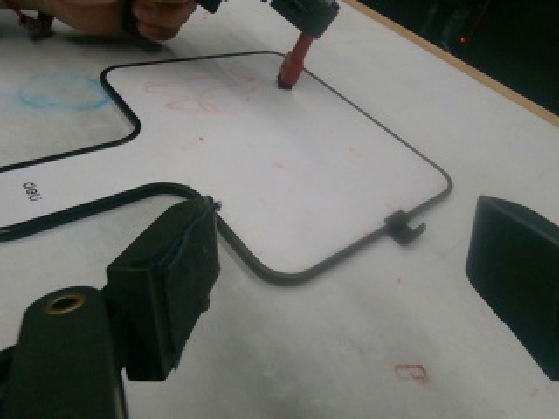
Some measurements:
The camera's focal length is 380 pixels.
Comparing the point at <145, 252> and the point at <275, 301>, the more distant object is the point at <275, 301>.
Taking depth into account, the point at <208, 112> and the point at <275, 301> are 14 cm apart.
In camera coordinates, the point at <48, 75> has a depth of 25 cm.
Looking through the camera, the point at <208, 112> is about 25 cm away.
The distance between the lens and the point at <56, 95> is 24 cm.
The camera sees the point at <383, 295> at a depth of 17 cm.
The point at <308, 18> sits 24 cm from the camera.
